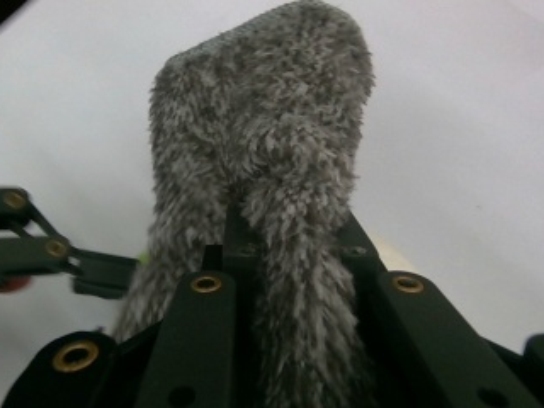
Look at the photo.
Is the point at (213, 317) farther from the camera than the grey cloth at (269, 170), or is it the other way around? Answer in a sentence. Of the two, the point at (213, 317) and the grey cloth at (269, 170), the farther is the grey cloth at (269, 170).
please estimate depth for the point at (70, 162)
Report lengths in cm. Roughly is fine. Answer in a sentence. Measured from the camera, the point at (70, 162) is 25 cm away.
